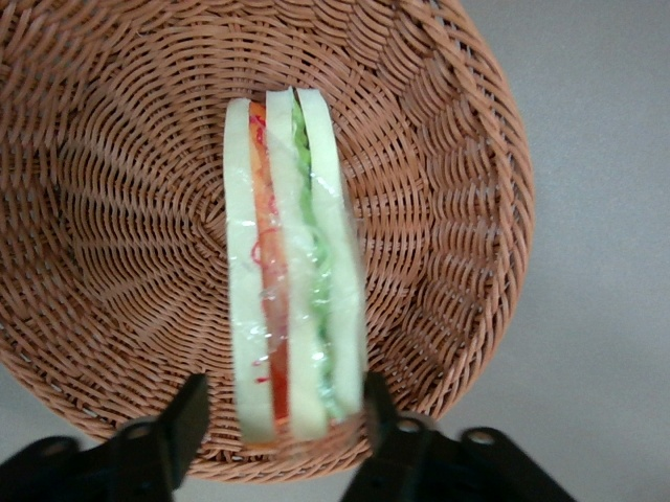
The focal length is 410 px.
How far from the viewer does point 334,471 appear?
23.3 cm

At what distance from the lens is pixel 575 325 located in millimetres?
259

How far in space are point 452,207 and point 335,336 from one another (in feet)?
0.345

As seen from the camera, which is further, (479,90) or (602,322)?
(602,322)

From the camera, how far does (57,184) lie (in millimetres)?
229

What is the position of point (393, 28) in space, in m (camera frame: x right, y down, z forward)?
(0.024, -0.100, 0.177)

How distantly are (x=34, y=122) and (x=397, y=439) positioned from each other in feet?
0.763

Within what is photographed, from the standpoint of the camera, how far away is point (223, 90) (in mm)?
212

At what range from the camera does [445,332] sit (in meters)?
0.217

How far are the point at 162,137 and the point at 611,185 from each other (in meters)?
0.254

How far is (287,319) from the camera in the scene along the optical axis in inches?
5.91

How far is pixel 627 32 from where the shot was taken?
20.8 cm

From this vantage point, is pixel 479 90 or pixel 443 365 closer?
pixel 479 90

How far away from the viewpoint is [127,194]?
0.753 ft

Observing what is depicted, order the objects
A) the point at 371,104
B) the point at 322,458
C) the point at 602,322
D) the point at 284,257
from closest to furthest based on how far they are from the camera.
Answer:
the point at 284,257 → the point at 371,104 → the point at 322,458 → the point at 602,322

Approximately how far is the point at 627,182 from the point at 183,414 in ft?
0.837

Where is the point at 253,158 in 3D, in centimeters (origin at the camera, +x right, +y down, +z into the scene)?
(-3.3, -3.9, 16.0)
